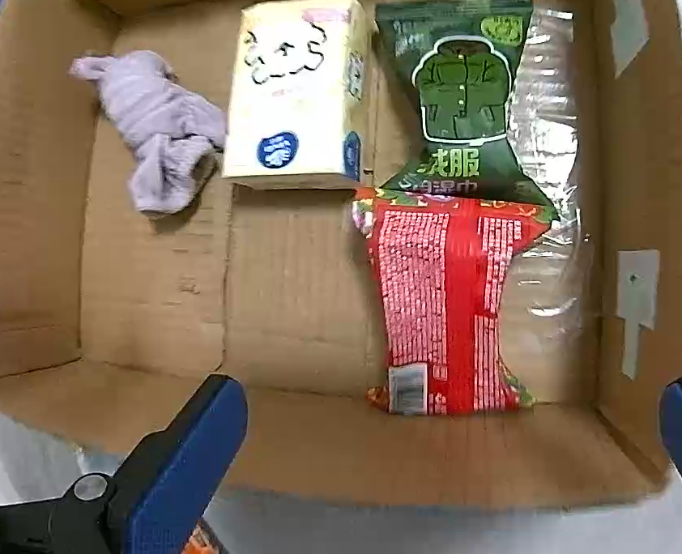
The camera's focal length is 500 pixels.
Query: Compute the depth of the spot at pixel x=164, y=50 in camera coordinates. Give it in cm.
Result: Close to 28.8 cm.
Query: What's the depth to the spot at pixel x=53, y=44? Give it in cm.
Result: It's roughly 25.7 cm from the lens.
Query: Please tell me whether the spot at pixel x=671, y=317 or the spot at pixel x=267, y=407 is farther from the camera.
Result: Probably the spot at pixel x=267, y=407.
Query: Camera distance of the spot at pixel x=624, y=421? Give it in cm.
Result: I'd estimate 18.0 cm.
